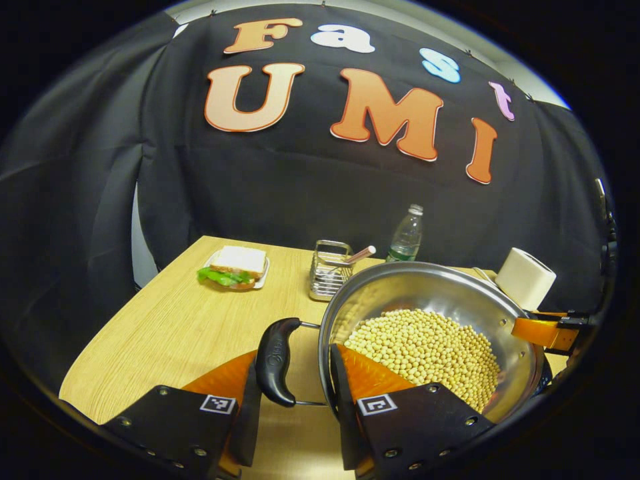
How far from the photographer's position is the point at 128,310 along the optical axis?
9.27 inches

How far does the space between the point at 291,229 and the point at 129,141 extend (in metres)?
0.706

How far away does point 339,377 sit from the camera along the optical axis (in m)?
0.089

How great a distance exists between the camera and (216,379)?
0.256ft

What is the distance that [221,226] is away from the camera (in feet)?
2.356

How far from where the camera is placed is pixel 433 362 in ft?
0.539

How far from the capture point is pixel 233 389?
0.071 meters

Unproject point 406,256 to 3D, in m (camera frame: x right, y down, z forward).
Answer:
(0.192, 0.040, 0.444)

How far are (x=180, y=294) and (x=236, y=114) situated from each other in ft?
1.996

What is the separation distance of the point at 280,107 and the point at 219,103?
0.208m

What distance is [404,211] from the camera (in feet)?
2.322

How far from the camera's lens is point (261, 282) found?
419 millimetres

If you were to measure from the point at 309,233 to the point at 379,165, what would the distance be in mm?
355

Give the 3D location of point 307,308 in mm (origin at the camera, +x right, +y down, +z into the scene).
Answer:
(-21, 147, 386)

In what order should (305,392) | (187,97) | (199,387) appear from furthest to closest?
(187,97) → (305,392) → (199,387)

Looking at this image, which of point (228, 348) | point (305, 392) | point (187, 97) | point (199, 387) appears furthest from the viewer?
point (187, 97)

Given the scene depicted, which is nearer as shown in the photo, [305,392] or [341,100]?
[305,392]

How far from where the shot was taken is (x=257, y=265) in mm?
425

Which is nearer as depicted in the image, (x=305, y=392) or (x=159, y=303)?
(x=305, y=392)

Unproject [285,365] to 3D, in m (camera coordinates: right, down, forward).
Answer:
(-0.017, 0.079, 0.099)

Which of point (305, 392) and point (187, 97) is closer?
point (305, 392)

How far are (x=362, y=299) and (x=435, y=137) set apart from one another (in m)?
0.712

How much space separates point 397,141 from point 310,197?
36.7cm
